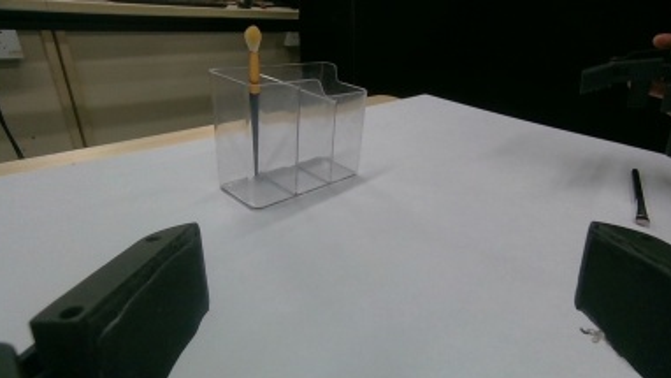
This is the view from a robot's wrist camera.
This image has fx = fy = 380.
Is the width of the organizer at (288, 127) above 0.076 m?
Yes.
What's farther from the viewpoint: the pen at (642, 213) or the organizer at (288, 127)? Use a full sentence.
Between the pen at (642, 213) and the organizer at (288, 127), the object deeper in the scene is the pen.
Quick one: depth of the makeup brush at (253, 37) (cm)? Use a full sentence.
The makeup brush at (253, 37) has a depth from the camera of 23.3 cm.
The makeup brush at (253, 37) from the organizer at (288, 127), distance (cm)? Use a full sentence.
The segment joining the makeup brush at (253, 37) and the organizer at (288, 127) has a length of 7.8 cm.
